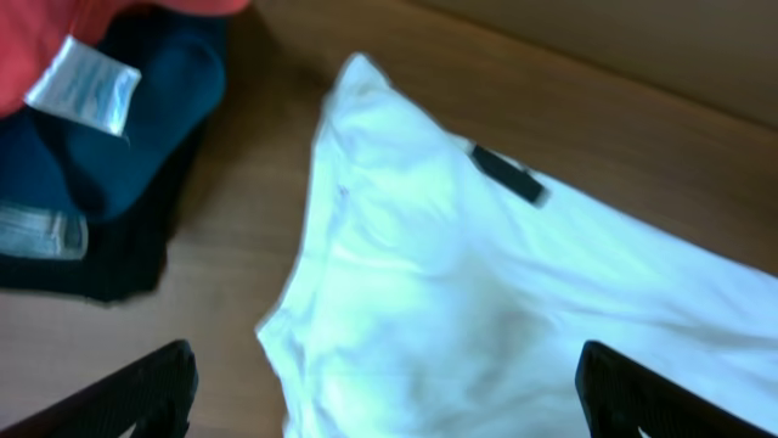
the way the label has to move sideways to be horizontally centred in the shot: right.
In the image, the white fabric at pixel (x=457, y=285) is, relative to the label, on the right.
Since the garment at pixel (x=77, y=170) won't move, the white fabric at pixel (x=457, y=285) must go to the left in the image to meet it.
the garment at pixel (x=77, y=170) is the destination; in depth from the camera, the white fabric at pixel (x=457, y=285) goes closer
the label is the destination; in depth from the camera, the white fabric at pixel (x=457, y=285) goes closer
